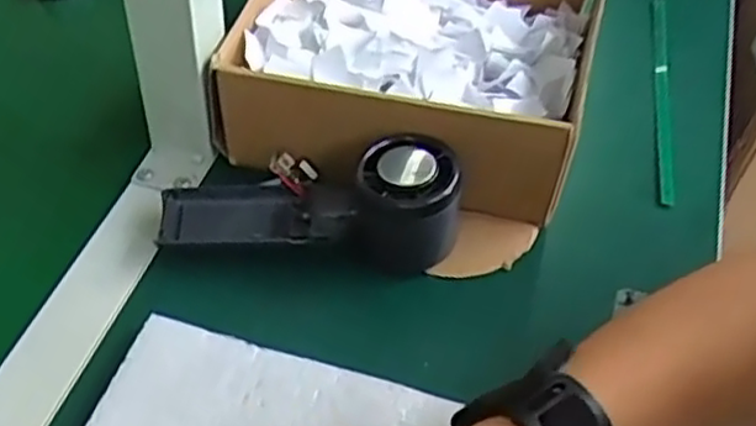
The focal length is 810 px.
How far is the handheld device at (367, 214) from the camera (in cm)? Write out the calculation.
Edges: (163, 192), (457, 228)
True size ≈ 16.3 cm
Size in pixels = sqrt((457 - 163)^2 + (228 - 192)^2) = 296 px
Depth = focal length * true size / size in pixels = 810 * 16.3 / 296 = 44.6 cm
